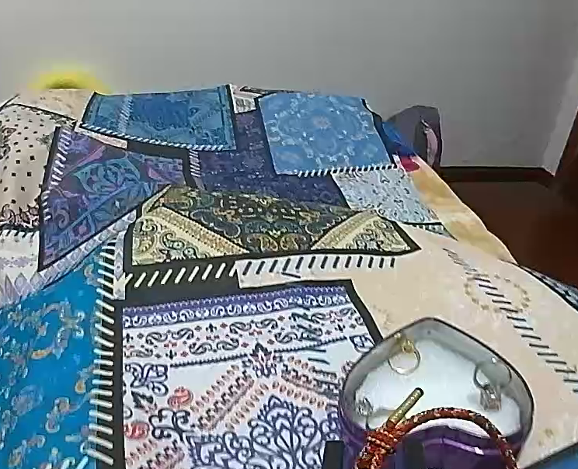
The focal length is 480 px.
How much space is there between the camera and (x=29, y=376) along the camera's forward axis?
0.258 metres

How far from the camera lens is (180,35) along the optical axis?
4.433 feet

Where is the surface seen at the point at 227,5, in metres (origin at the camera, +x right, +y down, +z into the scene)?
(-0.212, -0.707, 1.347)

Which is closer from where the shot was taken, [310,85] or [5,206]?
[5,206]

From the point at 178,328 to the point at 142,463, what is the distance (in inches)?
4.43

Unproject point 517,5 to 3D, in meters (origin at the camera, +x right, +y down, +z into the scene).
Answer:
(0.840, -0.974, 1.613)

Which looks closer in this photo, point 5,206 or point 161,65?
point 5,206

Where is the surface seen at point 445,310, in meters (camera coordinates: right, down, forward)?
(0.113, 0.053, 0.331)

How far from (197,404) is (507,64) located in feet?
6.434

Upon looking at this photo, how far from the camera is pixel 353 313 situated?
33.4 cm

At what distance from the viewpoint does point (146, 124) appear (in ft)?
2.509

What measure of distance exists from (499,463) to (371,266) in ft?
0.673

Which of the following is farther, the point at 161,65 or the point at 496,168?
the point at 496,168

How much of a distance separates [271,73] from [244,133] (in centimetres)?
81.5

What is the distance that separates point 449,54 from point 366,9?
40.0 centimetres

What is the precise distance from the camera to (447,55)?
1.673 metres

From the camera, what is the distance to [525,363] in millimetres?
277

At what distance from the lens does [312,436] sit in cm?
24.3

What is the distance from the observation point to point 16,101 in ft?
2.088

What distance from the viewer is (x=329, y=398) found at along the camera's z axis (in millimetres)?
268

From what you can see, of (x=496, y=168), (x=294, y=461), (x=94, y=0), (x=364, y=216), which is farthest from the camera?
(x=496, y=168)

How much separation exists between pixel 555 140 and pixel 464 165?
54.3 cm

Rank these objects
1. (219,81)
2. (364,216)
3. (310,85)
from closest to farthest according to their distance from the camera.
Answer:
(364,216)
(219,81)
(310,85)
